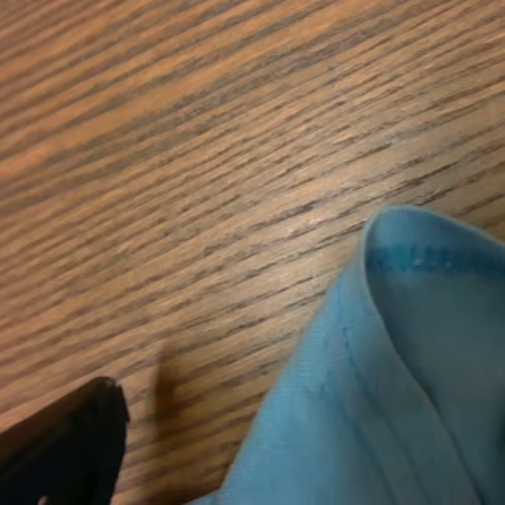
What's the tool-frame vertical offset between the gripper's line and the blue fabric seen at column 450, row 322? Answer in a sentence. Move 0.012 m up.
Distance the end effector must still advance to draw even with the blue fabric? Tell me briefly. Roughly 0.010 m.
If you want to line up with the blue fabric, is it a left or a right move? Tell me briefly. right
